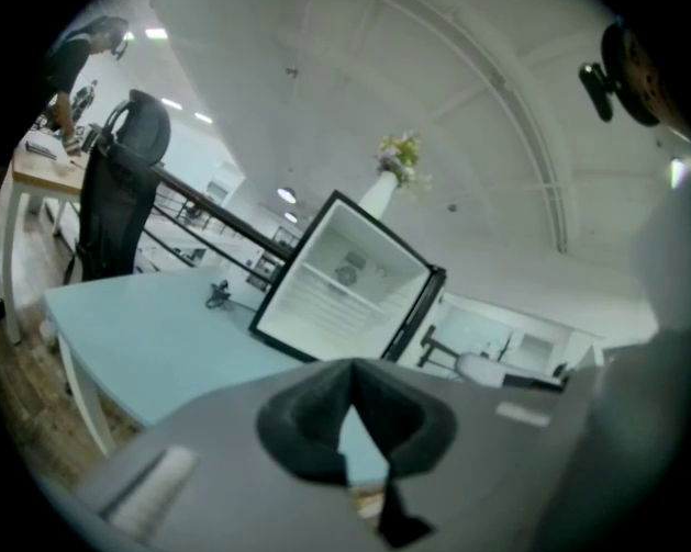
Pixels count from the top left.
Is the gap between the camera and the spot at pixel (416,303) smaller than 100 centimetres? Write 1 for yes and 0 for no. 1
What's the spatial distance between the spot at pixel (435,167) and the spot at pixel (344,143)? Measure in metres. Roughly 1.631 metres.
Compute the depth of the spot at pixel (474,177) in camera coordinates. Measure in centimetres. Roughly 192.0 centimetres.
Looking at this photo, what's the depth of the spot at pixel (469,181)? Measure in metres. Roughly 2.024 metres.
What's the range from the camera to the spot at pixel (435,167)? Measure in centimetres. Roughly 217.3 centimetres.
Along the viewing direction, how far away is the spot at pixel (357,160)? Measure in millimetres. Roughly 2754 millimetres.
